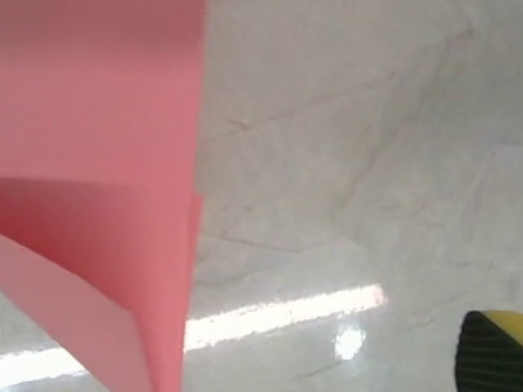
In which direction and by how much should the end effector translate sideways to align with the paper plane at x=53, y=51? Give it in mm. Count right as positive. -52
How far in the gripper's pointing direction does the paper plane at x=53, y=51 lie beyond the fingertips? Give it in mm. 116
